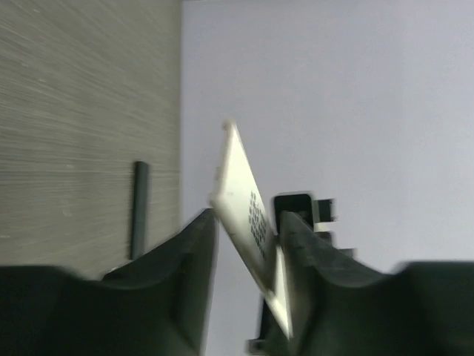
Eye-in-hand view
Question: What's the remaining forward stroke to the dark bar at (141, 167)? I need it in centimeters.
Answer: 25.5 centimeters.

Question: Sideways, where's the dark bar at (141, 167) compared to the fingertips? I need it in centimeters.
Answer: That's 17.2 centimeters left.

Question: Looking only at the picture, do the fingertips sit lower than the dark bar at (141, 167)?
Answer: Yes.

